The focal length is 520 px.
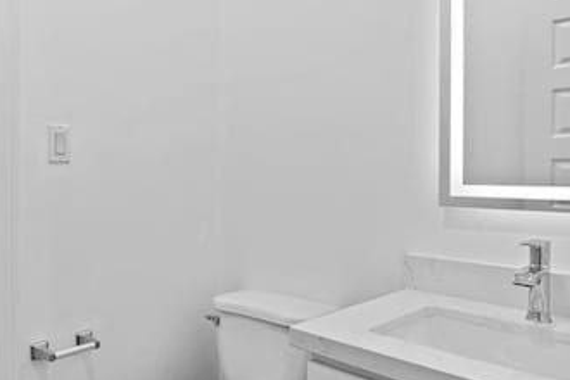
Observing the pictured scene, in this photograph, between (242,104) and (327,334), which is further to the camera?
(242,104)

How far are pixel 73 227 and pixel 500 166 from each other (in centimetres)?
115

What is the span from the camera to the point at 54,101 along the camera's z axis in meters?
1.38

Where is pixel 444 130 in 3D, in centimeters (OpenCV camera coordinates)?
(40, -16, 146)

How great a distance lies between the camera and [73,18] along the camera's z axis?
1.42 metres

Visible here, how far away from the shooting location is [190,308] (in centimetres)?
185

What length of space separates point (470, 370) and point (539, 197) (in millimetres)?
549

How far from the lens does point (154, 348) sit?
5.65 ft

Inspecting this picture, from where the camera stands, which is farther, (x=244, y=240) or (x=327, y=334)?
(x=244, y=240)

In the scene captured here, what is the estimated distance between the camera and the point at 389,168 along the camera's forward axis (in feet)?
5.12

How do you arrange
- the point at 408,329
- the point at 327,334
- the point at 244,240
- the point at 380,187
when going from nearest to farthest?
the point at 327,334 → the point at 408,329 → the point at 380,187 → the point at 244,240

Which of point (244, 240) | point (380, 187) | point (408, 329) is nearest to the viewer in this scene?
point (408, 329)

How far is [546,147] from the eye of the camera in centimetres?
135

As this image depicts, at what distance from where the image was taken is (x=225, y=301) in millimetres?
1682

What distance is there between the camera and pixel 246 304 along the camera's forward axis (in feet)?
5.37

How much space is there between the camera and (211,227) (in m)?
1.91

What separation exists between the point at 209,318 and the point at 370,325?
2.36 ft

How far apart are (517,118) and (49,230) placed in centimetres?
125

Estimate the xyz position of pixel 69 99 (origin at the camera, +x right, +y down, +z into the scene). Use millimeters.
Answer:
(-629, -265, 1419)

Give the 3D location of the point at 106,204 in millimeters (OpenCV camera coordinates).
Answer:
(-554, 47, 1535)

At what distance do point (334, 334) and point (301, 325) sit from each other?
87mm

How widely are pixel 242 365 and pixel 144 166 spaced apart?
27.1 inches
